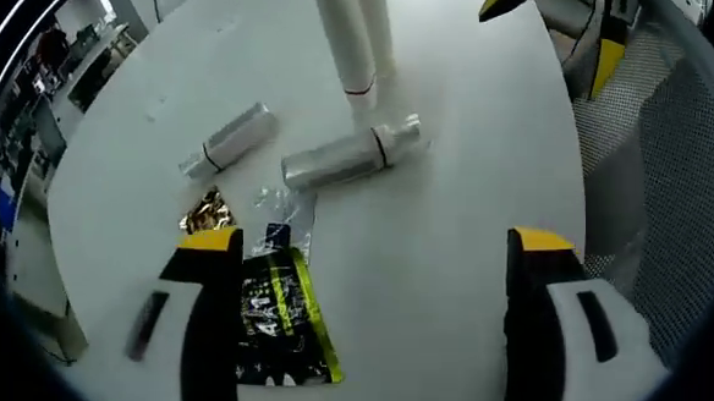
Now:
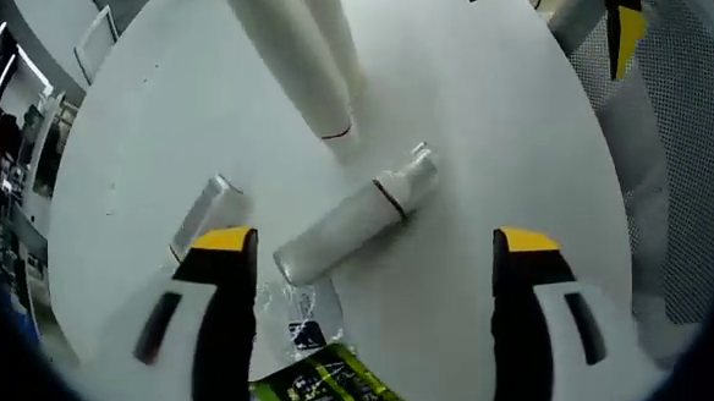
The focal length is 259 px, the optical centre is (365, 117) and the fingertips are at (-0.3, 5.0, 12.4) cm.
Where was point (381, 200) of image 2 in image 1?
[372, 145]
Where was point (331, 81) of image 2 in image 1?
[364, 56]
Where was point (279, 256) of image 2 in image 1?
[286, 162]
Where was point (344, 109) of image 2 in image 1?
[368, 77]
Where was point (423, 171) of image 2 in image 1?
[409, 134]
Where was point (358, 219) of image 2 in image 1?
[351, 154]
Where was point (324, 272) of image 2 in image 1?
[314, 186]
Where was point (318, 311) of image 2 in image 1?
[296, 218]
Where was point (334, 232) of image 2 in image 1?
[330, 160]
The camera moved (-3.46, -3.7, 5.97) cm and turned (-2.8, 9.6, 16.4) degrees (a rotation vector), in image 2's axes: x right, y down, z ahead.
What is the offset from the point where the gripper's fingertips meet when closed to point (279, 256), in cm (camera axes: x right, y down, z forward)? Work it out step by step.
Same point in image 1: (286, 162)
Lens distortion: too large to triangulate
Estimated depth: about 13.7 cm
Right of the camera: about -5.3 cm
Down from the camera: about 8.6 cm
Offset = (right, down, depth) - fingertips = (-5.3, 8.6, 13.7) - (-0.3, 5.0, 12.4) = (-5.0, 3.6, 1.3) cm
Would closing now pinch that exact spot? no
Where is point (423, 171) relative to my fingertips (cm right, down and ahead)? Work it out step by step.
Same point in image 1: (409, 134)
Lens distortion: small
Without the rotation = (409, 134) rotated by (2.8, -9.6, -16.4) degrees = (367, 115)
Parallax in x = 367 - 423 = -56 px
Pixels from centre = 367 - 365 = 2 px
Depth = (focal length * move right - pixels from centre * move ahead) / parallax = (259 * (-3.46) - 2 * 5.97) / (-56) = (-896.14 - 11.94) / (-56) = -908.08 / (-56) = 16.2 cm
Right of the camera = (x - centre x) * depth / focal length = (423 - 365) * 16.2 / 259 = 3.6 cm
Down from the camera = (y - centre y) * depth / focal length = (171 - 117) * 16.2 / 259 = 3.4 cm
Offset = (right, down, depth) - fingertips = (3.6, 3.4, 16.2) - (-0.3, 5.0, 12.4) = (3.9, -1.6, 3.8) cm
Would closing now pinch that exact spot? no
